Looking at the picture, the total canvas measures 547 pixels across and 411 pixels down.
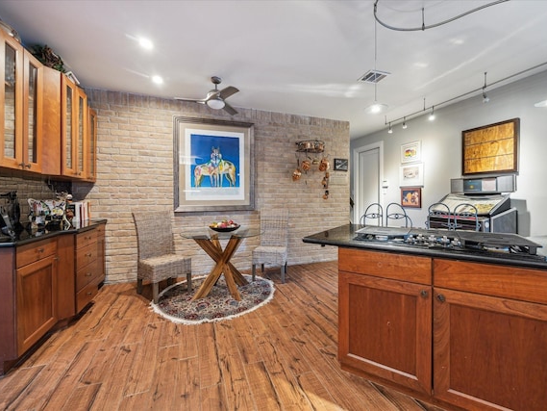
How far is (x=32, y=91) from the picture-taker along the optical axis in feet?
6.85

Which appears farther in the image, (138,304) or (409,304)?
(138,304)

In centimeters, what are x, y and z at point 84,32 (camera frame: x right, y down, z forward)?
(-167, -153, 220)

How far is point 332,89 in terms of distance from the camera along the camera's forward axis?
3.36 meters

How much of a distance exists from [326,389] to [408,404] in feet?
1.55

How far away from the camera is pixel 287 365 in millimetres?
1766

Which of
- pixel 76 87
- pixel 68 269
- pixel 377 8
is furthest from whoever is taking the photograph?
pixel 76 87

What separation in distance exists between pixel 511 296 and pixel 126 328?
2.83m

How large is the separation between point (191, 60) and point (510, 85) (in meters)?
4.07

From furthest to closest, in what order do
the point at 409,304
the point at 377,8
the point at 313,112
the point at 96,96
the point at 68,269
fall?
the point at 313,112, the point at 96,96, the point at 68,269, the point at 377,8, the point at 409,304

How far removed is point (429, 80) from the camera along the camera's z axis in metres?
3.08

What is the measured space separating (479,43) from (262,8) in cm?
214

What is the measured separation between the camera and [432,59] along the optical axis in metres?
2.60

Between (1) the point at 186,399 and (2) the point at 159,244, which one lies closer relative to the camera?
(1) the point at 186,399

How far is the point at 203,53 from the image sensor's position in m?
2.52

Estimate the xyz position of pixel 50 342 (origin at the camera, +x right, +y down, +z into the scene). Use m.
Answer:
(-1.85, 1.14, 2.08)

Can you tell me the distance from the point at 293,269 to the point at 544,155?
11.8 feet

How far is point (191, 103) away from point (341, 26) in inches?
96.2

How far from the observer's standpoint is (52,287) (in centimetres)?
210

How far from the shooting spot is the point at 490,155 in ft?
11.1

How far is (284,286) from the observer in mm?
3283

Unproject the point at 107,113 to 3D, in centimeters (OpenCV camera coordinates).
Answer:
(-225, -125, 336)

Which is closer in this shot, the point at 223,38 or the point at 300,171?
the point at 223,38
